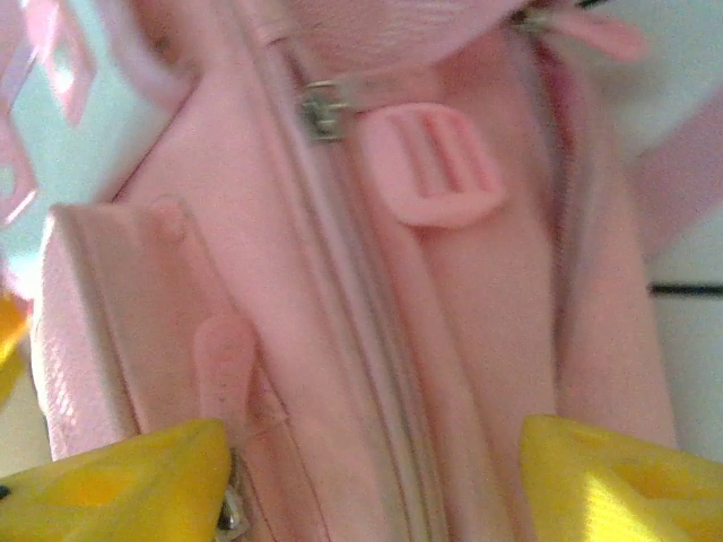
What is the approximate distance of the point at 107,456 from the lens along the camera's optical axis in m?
0.073

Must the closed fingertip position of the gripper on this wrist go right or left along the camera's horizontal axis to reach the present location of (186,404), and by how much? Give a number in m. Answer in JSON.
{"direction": "left", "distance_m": 0.040}

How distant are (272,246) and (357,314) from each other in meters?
0.024

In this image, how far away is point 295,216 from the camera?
0.313 feet

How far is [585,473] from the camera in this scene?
0.216 ft

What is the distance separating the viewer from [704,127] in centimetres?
12.9

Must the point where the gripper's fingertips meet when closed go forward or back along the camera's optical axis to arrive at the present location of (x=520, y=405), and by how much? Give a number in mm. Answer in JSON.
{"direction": "forward", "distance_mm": 20}

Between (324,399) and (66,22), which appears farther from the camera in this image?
(66,22)

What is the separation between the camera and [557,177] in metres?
0.136

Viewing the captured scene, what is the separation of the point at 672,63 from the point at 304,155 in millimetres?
121

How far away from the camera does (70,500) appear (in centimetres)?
6.7

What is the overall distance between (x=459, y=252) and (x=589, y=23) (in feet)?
0.296

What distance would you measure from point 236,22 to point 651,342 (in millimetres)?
139

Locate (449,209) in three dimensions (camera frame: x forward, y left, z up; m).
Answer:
(0.106, -0.021, 0.016)

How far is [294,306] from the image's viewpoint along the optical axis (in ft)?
0.313

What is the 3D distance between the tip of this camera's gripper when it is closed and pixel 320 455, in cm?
1.1

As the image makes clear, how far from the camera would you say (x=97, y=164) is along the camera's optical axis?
0.440 ft

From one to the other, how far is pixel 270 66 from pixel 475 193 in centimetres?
5.6

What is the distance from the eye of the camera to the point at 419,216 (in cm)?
10.4

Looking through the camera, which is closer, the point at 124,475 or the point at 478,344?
the point at 124,475

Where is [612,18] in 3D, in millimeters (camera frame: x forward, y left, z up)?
(149, -85, 87)

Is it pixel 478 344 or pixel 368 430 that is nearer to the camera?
pixel 368 430

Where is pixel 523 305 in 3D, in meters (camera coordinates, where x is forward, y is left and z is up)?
(0.119, -0.044, -0.008)

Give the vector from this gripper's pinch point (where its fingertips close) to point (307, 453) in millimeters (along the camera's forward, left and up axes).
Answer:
(2, 13, -4)

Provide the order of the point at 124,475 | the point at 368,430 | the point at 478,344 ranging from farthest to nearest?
1. the point at 478,344
2. the point at 368,430
3. the point at 124,475

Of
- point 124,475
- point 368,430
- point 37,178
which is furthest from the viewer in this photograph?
point 37,178

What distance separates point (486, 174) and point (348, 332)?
2.15 inches
